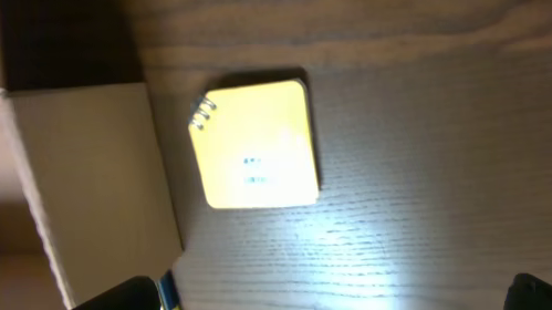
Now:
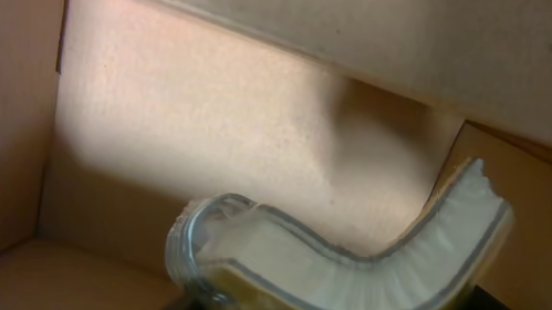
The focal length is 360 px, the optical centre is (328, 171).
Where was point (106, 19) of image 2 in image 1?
out of view
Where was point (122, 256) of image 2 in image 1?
[23, 247]
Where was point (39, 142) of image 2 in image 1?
out of view
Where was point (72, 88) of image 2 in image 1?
out of view
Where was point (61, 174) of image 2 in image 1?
out of view
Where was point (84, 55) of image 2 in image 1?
out of view
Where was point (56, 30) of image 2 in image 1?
out of view
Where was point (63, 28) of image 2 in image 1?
out of view
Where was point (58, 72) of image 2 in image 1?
out of view
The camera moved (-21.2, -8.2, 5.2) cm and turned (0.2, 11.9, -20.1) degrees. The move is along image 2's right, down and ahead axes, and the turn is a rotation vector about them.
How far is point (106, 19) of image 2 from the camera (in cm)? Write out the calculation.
Match in image 1: out of view, so can't triangulate
Depth by eye ~ 15.6 cm
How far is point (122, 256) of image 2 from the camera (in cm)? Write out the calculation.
Match in image 1: (23, 247)
Lens distortion: small
Without the rotation = (23, 247) rotated by (-0.2, -11.9, 20.1) degrees = (-146, 115)
Disparity in x = -146 - 122 = -268 px
Pixels from centre = -146 - 328 = -474 px
Depth = (focal length * move right - pixels from centre * move ahead) / disparity = (360 * (-21.2) - (-474) * 5.2) / (-268) = (-7632 - (-2464.8)) / (-268) = -5167.2 / (-268) = 19.3 cm
